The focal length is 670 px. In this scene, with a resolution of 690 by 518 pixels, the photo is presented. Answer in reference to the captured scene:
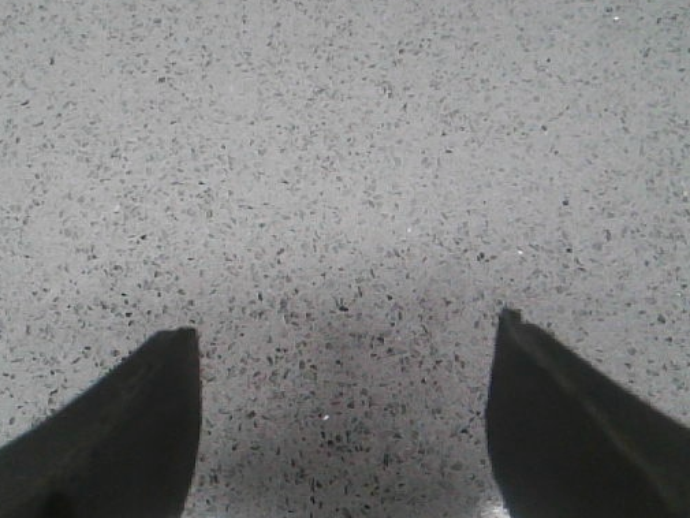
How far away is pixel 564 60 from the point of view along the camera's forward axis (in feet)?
0.93

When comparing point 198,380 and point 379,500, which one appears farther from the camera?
point 379,500

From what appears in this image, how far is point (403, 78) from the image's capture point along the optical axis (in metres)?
0.28

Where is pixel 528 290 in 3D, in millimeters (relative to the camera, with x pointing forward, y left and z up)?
(255, -69, -12)

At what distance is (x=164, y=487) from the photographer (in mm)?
100

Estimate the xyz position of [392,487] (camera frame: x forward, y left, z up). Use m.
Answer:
(0.236, -0.016, -0.078)

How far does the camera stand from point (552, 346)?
10.5 centimetres

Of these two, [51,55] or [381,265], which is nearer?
[381,265]

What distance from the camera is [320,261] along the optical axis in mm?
259

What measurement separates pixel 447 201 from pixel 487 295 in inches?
1.58

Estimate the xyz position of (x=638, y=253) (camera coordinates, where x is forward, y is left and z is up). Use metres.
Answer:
(0.258, -0.112, 0.002)

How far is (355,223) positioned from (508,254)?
60 mm

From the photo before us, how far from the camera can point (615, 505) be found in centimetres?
7.9

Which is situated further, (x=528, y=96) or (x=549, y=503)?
(x=528, y=96)

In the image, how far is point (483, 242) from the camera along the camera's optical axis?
26.0 centimetres

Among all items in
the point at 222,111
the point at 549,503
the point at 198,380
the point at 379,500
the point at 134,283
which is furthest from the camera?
the point at 222,111

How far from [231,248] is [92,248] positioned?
0.177ft

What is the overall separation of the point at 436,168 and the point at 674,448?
0.20m

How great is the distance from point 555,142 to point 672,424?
205mm

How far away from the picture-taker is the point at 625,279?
25.6 centimetres

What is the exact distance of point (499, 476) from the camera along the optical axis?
0.12 m

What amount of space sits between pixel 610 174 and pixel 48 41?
24.3cm

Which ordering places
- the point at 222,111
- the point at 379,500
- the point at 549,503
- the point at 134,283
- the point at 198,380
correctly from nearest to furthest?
the point at 549,503, the point at 198,380, the point at 379,500, the point at 134,283, the point at 222,111
